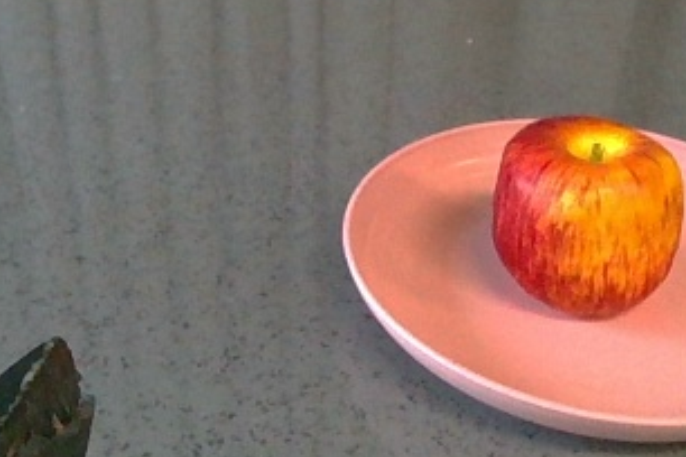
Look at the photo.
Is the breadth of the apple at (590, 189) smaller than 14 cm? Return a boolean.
True
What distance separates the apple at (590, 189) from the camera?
About 0.308 m.
